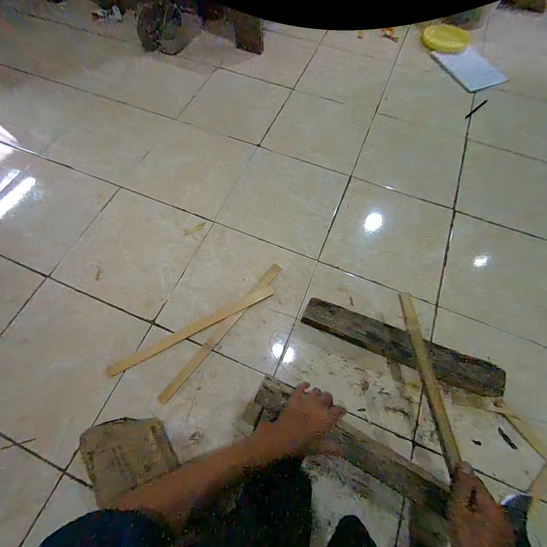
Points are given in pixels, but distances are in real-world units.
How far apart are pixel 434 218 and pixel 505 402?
16.37 inches

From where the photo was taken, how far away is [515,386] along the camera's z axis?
1.949 feet

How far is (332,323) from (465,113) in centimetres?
87.3

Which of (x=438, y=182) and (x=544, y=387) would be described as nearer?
(x=544, y=387)

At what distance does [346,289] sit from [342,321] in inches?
4.03

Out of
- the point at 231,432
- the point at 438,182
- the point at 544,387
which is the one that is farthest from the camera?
the point at 438,182

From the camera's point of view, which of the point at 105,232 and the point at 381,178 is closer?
the point at 105,232

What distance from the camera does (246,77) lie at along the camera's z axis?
944mm

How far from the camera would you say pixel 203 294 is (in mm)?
590

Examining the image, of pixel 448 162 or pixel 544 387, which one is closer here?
pixel 544 387

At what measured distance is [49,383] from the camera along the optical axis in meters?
0.532

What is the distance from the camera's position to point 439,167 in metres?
0.752

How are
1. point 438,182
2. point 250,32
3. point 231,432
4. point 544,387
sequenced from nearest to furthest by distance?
point 231,432 → point 544,387 → point 438,182 → point 250,32

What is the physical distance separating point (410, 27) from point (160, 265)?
1.327 metres

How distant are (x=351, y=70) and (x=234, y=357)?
3.571 feet

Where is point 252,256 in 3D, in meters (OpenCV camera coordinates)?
(-0.052, -0.041, 0.623)

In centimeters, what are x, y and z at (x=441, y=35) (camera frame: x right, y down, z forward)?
(64.5, -91.5, 96.9)

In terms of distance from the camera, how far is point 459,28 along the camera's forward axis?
96.9cm

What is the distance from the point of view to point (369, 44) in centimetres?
97.9

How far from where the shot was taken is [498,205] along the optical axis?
0.770 meters

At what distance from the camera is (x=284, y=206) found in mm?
694

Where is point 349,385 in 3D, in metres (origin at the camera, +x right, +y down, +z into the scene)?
(0.160, 0.236, 0.529)

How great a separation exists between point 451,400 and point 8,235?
1.229 m
